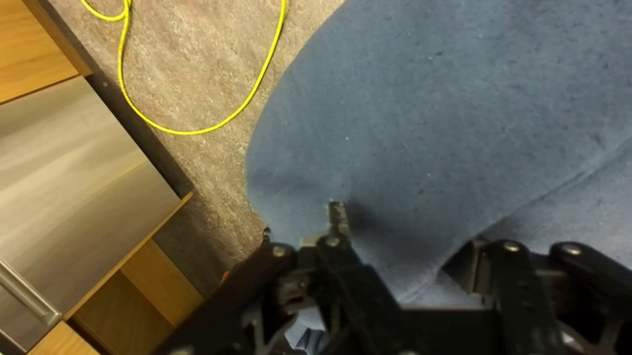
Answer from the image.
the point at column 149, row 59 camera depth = 48.4 inches.
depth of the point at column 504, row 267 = 4.1 inches.
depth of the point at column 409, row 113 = 5.4 inches.
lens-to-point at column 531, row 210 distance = 4.7 inches.
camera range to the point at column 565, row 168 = 4.3 inches.
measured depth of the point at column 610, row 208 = 4.6 inches.
